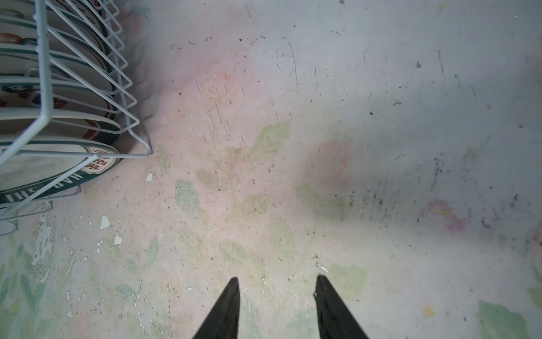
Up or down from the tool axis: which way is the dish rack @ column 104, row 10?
Up.

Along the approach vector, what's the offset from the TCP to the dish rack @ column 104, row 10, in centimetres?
25.6 cm.

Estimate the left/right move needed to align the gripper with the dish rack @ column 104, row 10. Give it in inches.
8.6 in to the left.

